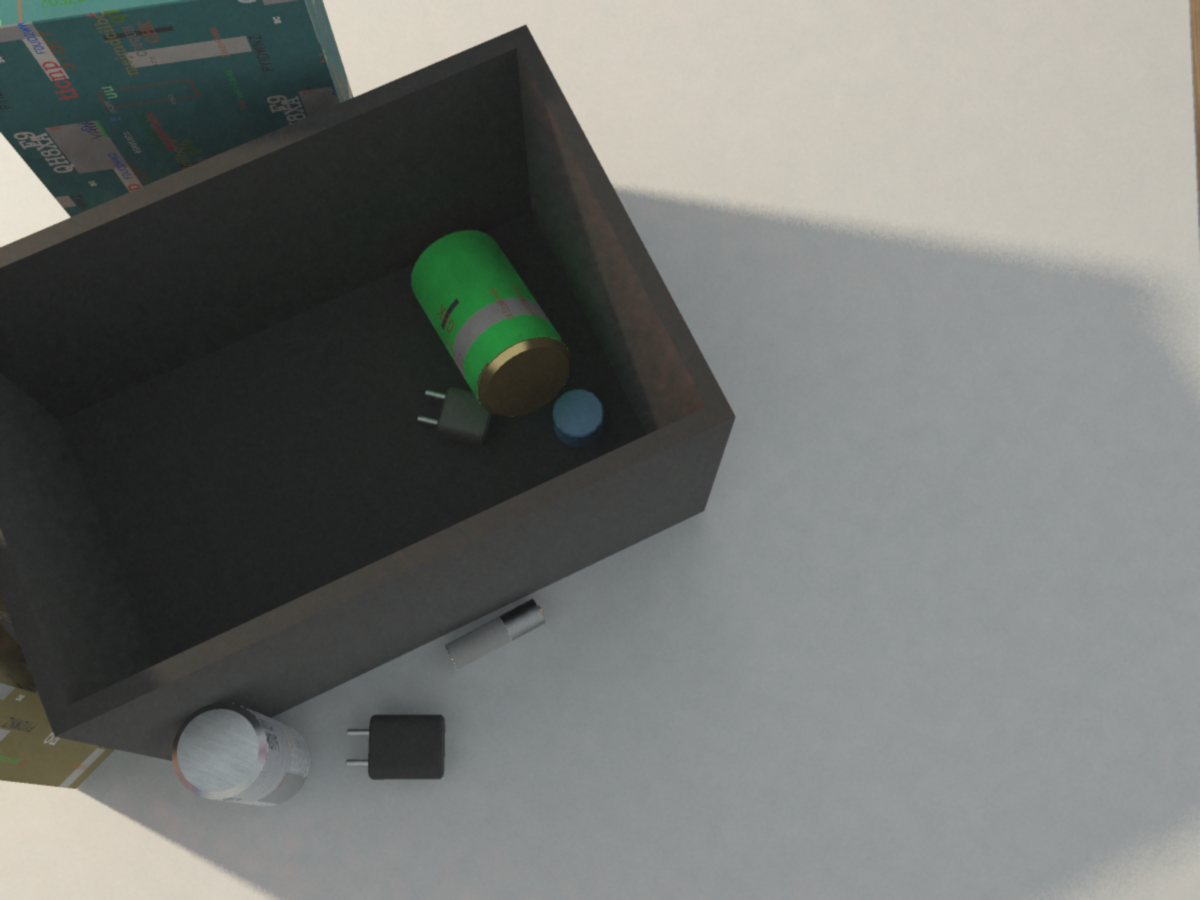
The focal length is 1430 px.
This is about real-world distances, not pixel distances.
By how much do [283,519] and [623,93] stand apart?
395 millimetres

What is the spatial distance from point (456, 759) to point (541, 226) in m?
0.37

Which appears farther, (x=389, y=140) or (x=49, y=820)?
(x=49, y=820)

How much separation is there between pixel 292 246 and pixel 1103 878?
650 mm

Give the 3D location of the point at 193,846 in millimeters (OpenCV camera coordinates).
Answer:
(-257, 251, 907)

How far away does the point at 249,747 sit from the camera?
793 mm

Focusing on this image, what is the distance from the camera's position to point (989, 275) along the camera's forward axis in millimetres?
1015

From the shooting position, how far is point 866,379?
0.99 meters

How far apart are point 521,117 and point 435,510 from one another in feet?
0.87

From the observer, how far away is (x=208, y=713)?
0.80 m

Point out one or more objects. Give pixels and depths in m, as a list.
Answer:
- charger [403, 747]: 0.902 m
- cylinder [578, 417]: 0.954 m

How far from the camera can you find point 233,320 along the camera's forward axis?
96.3 cm

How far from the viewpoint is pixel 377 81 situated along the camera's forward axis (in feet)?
3.46

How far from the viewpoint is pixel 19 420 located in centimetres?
87.5

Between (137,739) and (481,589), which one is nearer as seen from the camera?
(137,739)

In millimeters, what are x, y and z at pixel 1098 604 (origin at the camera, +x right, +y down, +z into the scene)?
(331, 103, 952)

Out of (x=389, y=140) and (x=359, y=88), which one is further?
(x=359, y=88)

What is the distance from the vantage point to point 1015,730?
930 millimetres
